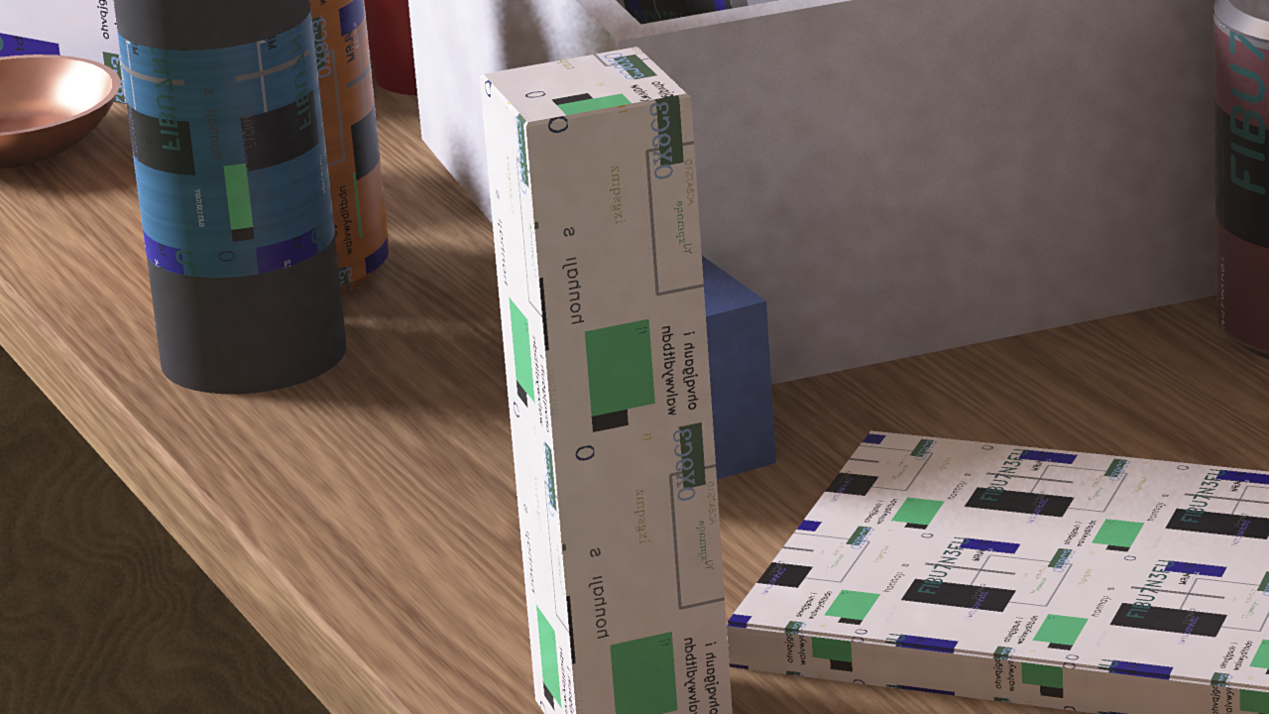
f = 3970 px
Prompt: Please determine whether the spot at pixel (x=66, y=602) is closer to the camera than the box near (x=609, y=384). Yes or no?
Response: No.

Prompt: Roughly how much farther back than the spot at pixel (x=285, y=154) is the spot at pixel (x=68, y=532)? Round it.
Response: About 2 feet.

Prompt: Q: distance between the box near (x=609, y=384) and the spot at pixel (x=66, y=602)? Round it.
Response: Looks like 3 feet.

